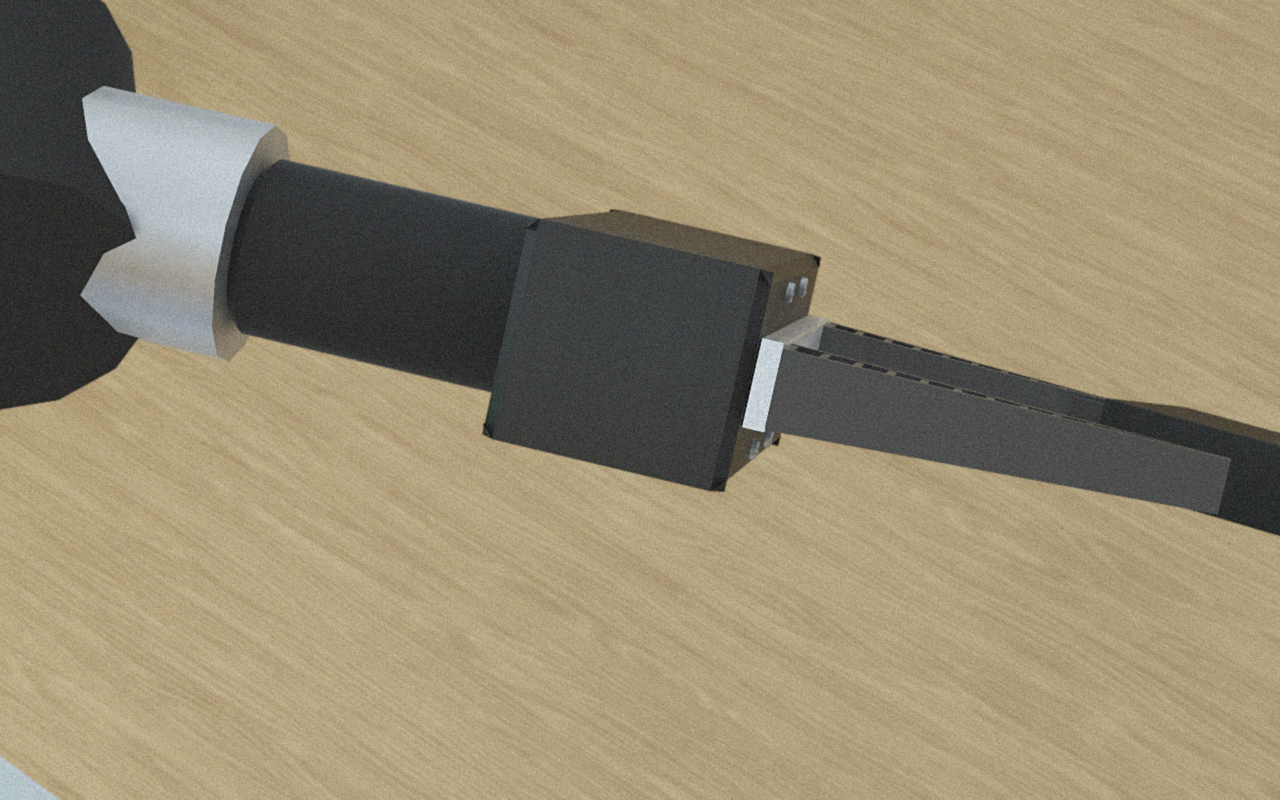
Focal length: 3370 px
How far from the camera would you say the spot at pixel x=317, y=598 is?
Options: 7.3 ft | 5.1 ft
7.3 ft
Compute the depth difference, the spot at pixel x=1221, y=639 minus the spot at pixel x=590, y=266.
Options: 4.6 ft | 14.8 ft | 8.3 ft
4.6 ft
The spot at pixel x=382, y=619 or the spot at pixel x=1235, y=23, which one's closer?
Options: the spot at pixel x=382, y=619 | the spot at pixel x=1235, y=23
the spot at pixel x=382, y=619
